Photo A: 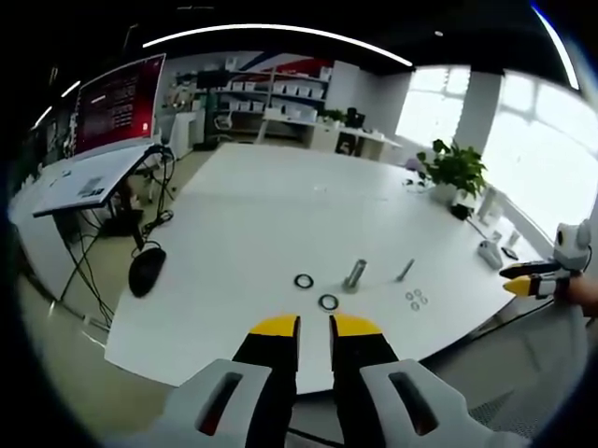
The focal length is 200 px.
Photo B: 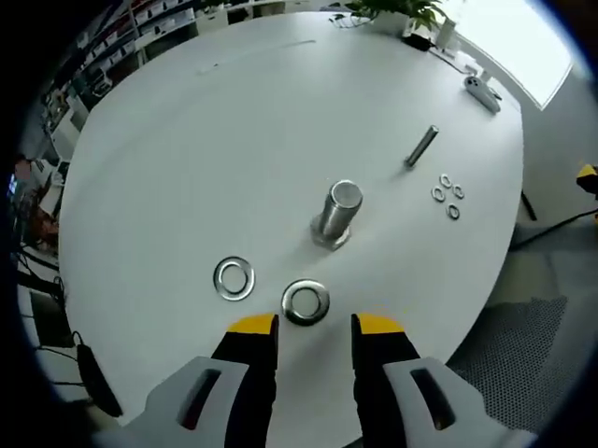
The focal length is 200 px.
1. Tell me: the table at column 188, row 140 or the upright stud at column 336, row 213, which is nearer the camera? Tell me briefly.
The upright stud is in front.
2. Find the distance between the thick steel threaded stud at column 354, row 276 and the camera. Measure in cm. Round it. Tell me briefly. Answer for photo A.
Around 34 centimetres.
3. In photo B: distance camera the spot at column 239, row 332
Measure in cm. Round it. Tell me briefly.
Somewhere near 8 centimetres.
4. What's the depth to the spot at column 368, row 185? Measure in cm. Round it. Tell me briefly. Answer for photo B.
The depth is 19 centimetres.
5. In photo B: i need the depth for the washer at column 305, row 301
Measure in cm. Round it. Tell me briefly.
About 15 centimetres.
